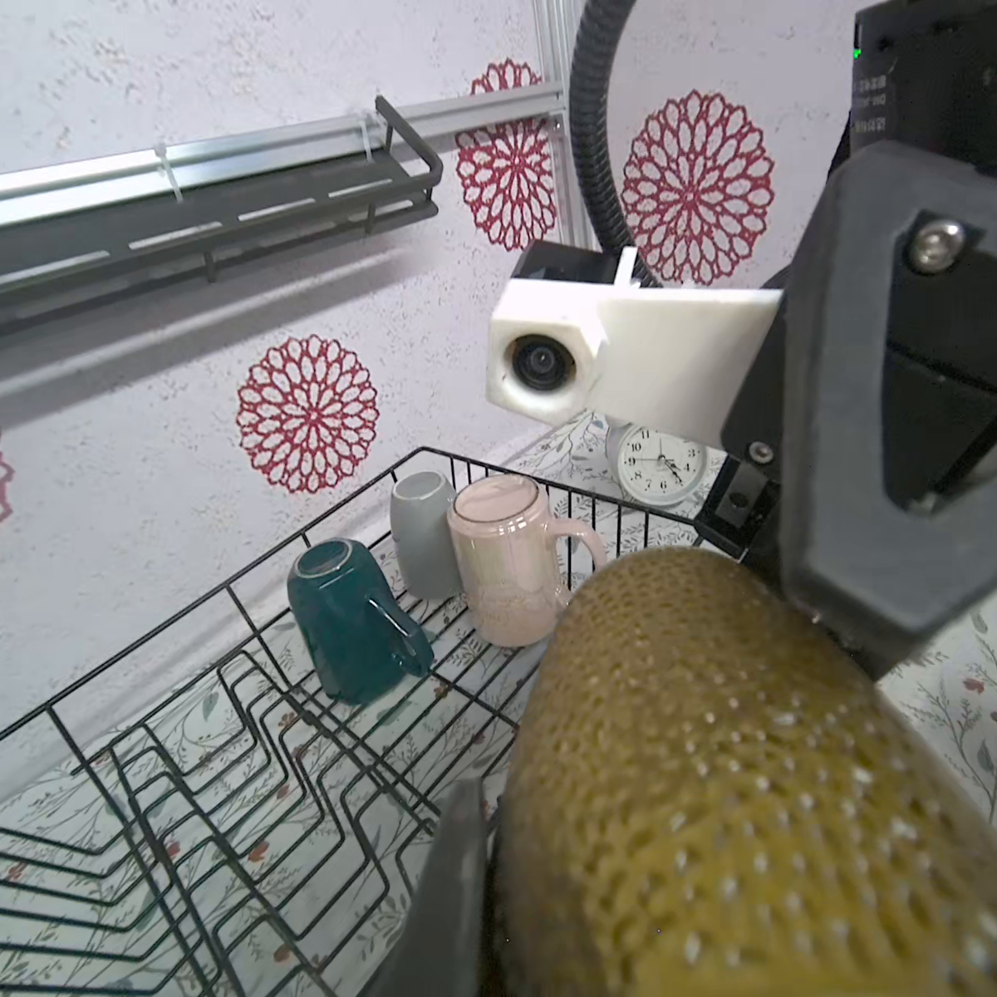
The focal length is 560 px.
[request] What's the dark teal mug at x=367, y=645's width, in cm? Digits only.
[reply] 7.4
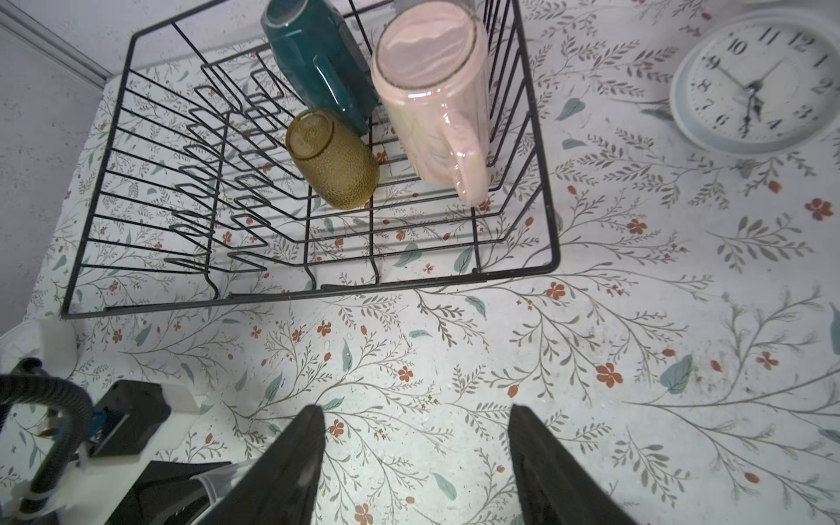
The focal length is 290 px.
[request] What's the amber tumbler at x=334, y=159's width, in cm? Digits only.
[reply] 6.2
